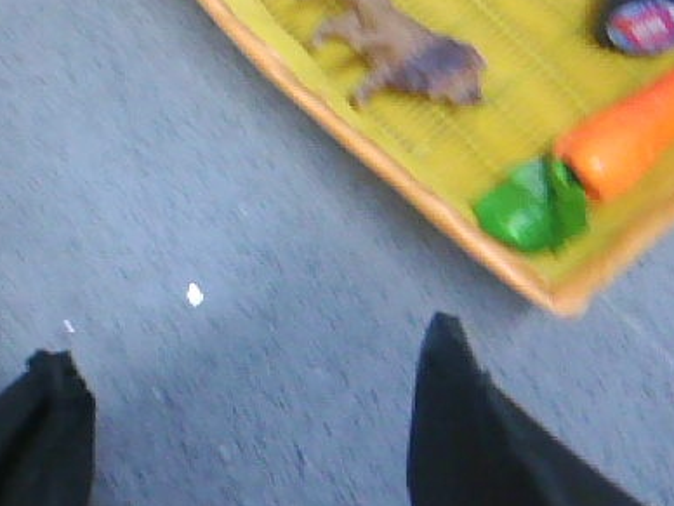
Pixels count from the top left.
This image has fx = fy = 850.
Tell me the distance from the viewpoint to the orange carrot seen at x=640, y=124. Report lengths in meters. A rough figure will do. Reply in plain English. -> The distance from the camera to the orange carrot seen at x=640, y=124 is 0.42m.
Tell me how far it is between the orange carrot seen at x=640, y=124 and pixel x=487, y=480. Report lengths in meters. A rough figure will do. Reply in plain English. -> The orange carrot seen at x=640, y=124 and pixel x=487, y=480 sit about 0.36m from each other.
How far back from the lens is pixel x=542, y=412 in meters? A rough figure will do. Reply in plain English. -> From the viewpoint of this photo, pixel x=542, y=412 is 0.41m away.
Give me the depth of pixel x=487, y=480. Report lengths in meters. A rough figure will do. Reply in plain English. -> The depth of pixel x=487, y=480 is 0.10m.
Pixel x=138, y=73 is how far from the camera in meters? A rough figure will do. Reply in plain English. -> Measured from the camera, pixel x=138, y=73 is 0.46m away.
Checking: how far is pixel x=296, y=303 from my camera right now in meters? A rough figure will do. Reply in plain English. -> In this image, the depth of pixel x=296, y=303 is roughly 0.42m.
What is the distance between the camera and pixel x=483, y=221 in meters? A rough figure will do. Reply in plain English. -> By my estimate, pixel x=483, y=221 is 0.40m from the camera.
